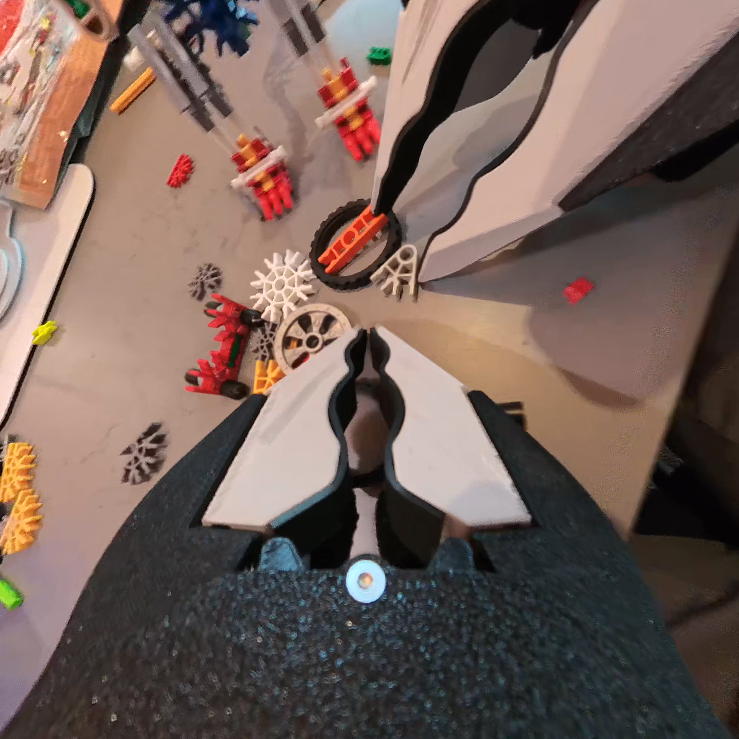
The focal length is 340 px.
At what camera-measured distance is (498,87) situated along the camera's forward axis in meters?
0.128

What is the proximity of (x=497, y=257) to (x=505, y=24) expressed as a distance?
0.070m

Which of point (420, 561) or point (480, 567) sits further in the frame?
point (420, 561)

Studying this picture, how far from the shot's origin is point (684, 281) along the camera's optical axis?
0.113 meters

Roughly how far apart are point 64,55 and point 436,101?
36.7cm

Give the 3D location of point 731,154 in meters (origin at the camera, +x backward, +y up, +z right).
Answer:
(-0.114, 0.074, 0.125)

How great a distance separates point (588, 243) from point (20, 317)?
0.377m

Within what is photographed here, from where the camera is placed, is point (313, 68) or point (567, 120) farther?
point (313, 68)

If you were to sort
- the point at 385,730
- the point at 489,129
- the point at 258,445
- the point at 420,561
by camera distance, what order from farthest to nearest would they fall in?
the point at 489,129 > the point at 420,561 > the point at 258,445 > the point at 385,730

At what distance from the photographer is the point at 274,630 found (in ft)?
0.152

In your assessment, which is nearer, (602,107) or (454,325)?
(602,107)

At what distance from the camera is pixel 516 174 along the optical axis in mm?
92

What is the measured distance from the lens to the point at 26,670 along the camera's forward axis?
0.197 meters

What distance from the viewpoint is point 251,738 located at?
3.8 cm

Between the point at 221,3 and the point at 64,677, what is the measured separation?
0.196 m

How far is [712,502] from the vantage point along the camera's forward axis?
280 mm

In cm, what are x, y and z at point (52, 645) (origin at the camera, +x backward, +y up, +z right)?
(-19.3, -15.6, -18.0)

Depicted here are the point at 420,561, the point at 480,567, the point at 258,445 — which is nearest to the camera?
the point at 480,567

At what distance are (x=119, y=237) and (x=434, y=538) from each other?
0.284 metres

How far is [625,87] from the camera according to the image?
7.0 cm

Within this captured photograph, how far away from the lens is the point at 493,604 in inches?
1.91

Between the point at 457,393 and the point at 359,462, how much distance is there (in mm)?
67

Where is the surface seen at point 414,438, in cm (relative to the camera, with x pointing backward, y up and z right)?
(-8.1, -1.7, 1.1)
